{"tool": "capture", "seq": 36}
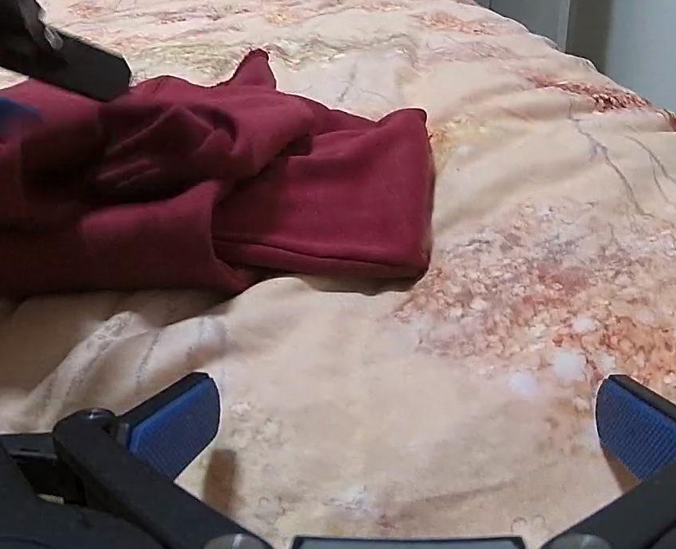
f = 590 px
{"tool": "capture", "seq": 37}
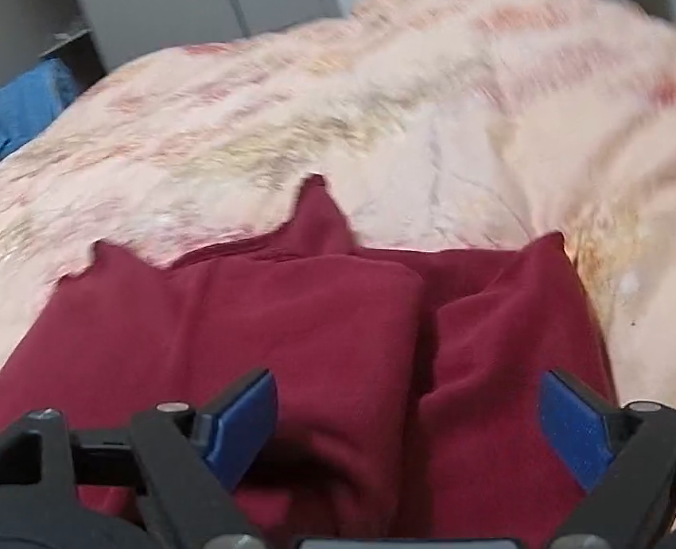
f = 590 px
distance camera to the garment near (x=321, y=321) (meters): 0.228
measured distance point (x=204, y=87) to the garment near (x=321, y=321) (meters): 1.088
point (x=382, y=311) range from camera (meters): 0.221
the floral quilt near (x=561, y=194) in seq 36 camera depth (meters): 0.264
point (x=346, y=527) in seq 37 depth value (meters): 0.141
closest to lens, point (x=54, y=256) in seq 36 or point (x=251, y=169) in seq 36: point (x=54, y=256) in seq 36
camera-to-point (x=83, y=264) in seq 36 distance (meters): 0.203
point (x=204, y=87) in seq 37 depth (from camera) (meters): 1.195
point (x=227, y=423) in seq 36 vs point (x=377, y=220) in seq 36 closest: point (x=227, y=423) in seq 36
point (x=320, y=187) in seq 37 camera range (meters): 0.327
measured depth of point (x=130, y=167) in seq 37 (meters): 0.773
